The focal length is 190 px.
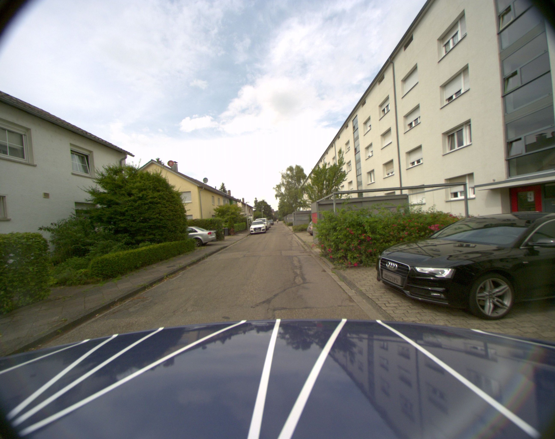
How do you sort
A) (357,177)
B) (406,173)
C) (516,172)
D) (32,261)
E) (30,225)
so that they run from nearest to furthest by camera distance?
(32,261), (30,225), (516,172), (406,173), (357,177)

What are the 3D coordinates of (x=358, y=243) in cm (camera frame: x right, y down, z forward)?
(242, 65, 587)

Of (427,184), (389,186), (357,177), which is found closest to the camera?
(427,184)

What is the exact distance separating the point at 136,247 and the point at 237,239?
10.1 meters

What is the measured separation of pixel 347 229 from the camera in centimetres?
594

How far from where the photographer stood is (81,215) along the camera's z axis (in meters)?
9.26

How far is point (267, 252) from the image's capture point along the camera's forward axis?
1001cm

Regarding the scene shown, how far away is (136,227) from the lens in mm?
7979

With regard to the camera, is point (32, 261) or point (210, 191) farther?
point (210, 191)

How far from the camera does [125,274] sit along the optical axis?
6.36 meters

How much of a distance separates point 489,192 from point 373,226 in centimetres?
731

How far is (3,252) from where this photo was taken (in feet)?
11.9

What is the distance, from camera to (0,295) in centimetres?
353

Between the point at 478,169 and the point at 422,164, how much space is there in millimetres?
4371

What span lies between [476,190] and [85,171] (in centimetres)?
1898

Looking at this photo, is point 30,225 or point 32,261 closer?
point 32,261

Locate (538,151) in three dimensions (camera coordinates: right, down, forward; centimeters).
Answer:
(1190, -321, 893)

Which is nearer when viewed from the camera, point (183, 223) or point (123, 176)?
point (123, 176)

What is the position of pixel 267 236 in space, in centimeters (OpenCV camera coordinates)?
(-109, 145, 1928)

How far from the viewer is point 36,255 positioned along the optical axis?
4.09 meters

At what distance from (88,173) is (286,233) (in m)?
16.5

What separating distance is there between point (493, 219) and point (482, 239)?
767cm

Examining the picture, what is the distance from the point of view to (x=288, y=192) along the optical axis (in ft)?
164
